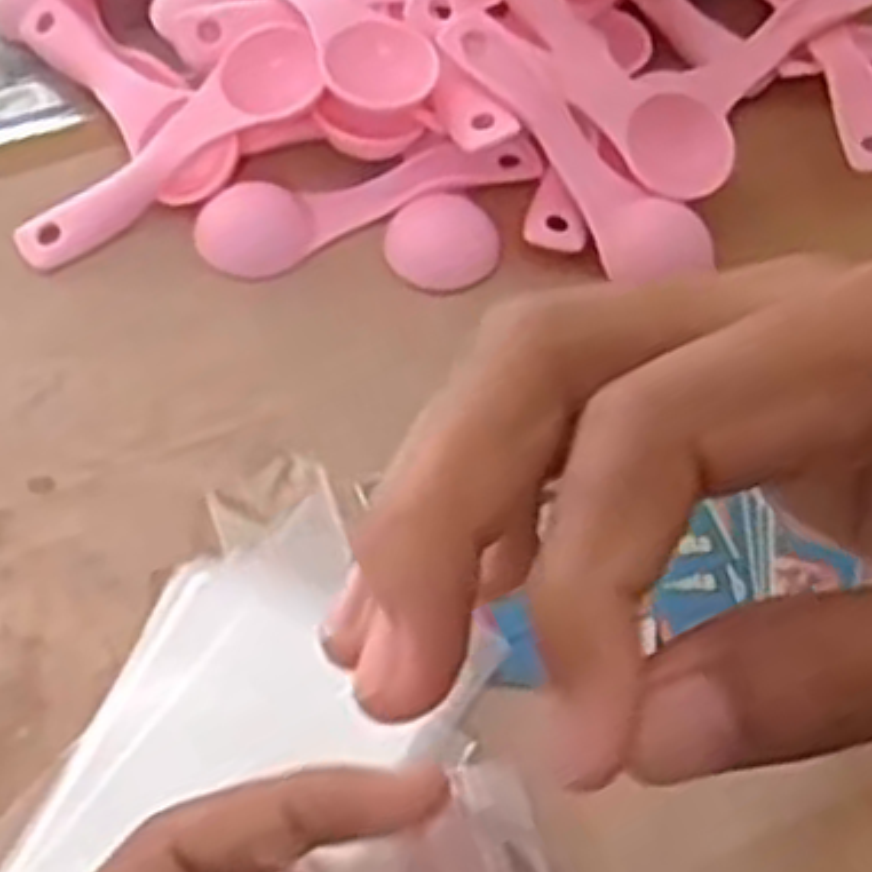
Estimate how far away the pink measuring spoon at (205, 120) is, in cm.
46.8
